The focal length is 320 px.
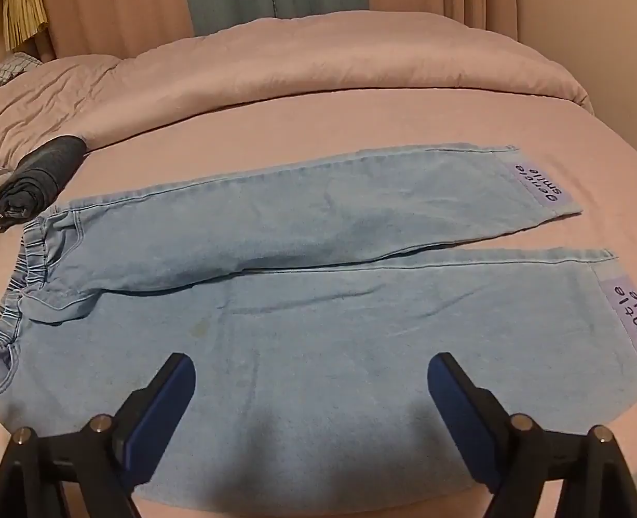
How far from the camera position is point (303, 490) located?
0.471 feet

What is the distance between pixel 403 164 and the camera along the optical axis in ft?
1.134

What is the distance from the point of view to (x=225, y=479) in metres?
0.150

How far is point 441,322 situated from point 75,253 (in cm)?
40.1

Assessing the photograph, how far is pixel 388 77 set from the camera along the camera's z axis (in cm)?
53.0

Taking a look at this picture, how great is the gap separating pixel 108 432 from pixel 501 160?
1.421 ft

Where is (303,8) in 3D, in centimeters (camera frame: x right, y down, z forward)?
(-5.6, -99.5, 97.4)

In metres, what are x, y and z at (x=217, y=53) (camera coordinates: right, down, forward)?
(-0.288, -0.595, 0.746)

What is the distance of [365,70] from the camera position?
20.74 inches

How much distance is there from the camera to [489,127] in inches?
16.29

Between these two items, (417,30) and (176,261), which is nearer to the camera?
(176,261)

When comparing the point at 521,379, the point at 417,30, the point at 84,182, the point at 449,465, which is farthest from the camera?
the point at 417,30

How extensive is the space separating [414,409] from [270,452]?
9.0cm

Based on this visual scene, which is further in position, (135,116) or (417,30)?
(417,30)

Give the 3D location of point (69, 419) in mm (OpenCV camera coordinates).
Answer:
(-200, 125, 171)

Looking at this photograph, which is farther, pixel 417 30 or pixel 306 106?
pixel 417 30

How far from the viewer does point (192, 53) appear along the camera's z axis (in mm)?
830

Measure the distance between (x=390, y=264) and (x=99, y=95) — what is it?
1082 millimetres

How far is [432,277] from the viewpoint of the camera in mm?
232

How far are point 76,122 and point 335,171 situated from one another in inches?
26.93

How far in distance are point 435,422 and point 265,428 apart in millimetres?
102

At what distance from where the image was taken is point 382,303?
223 mm

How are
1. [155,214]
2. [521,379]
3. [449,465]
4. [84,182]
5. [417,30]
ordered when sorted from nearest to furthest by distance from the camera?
[449,465]
[521,379]
[155,214]
[84,182]
[417,30]
